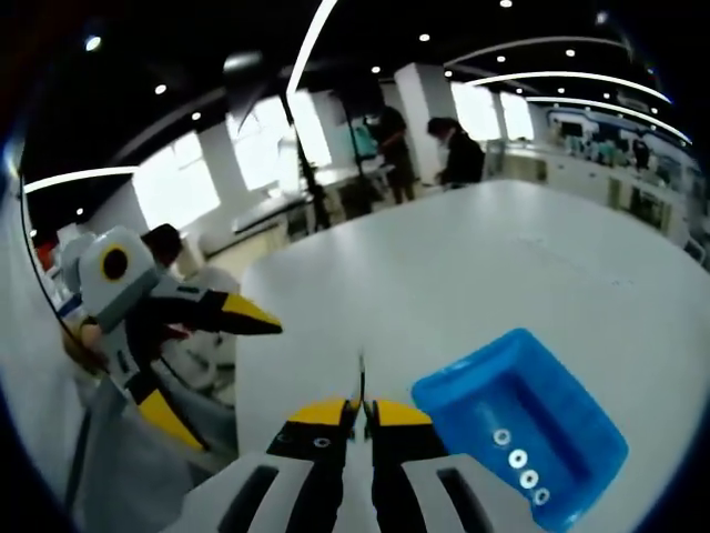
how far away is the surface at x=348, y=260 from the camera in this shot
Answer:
49.8 cm, roughly.
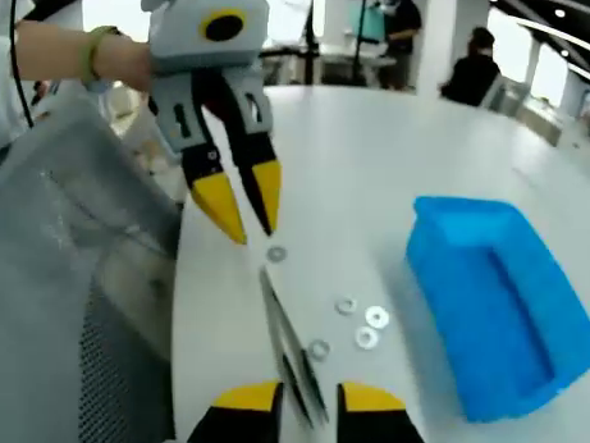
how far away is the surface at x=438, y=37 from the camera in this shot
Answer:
263.2 cm, roughly.
